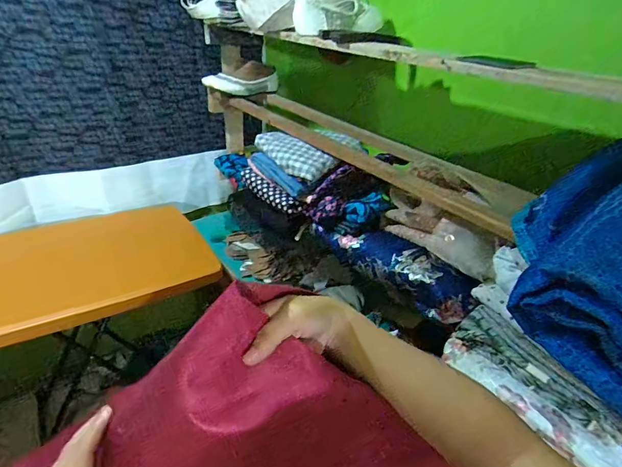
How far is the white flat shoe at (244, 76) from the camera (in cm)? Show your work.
Edge pixels: (202, 84), (277, 74)
Physical size across the line of sight ≈ 24.8 cm
Size in the image = √((277 - 202)² + (84 - 74)²) = 76 px
Focal length ≈ 380 px
Distance from the camera = focal length · physical size / size in the image = 380 · 24.8 / 76 = 124.0 cm
